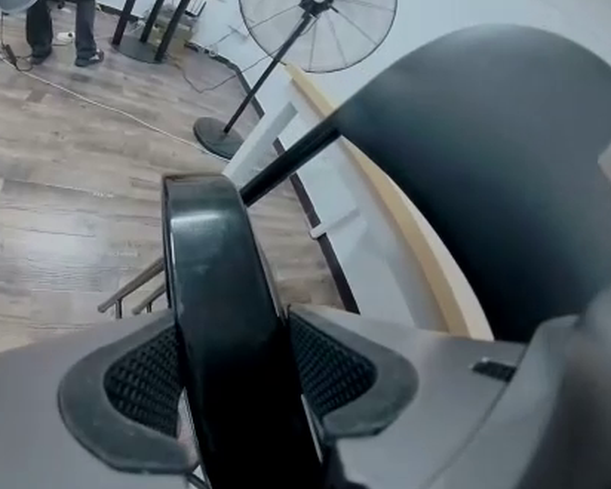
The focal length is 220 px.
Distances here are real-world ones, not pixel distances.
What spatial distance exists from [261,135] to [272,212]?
85.9cm

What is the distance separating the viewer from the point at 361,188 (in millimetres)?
397

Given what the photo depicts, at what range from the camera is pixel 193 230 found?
0.317 ft

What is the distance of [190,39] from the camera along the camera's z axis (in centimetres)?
165.5

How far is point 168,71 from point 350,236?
1997 millimetres

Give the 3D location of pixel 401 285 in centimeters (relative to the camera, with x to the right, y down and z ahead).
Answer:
(15.3, 6.6, 36.8)

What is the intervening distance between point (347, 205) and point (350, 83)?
3.054 feet

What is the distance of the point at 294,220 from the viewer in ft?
5.172

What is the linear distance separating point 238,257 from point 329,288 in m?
1.445

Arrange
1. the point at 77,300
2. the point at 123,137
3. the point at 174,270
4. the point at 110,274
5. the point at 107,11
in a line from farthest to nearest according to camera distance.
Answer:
the point at 107,11 → the point at 123,137 → the point at 110,274 → the point at 77,300 → the point at 174,270

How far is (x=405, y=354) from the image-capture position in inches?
3.39

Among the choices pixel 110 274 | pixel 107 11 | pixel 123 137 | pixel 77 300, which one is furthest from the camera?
pixel 107 11

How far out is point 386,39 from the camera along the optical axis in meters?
1.251

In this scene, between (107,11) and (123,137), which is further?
(107,11)

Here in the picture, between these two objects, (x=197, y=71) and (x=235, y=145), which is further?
(x=197, y=71)

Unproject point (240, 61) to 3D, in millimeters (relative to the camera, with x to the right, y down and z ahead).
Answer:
(-716, -2404, 2263)

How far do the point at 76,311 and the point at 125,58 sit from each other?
6.191 feet

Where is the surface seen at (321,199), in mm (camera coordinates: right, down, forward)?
(121, -330, 1665)

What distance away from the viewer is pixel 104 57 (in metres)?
0.827

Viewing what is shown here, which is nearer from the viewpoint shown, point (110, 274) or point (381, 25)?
point (110, 274)

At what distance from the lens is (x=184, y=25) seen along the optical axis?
1.504 meters

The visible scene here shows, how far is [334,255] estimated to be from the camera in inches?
62.20

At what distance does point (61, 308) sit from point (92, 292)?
4.43 inches
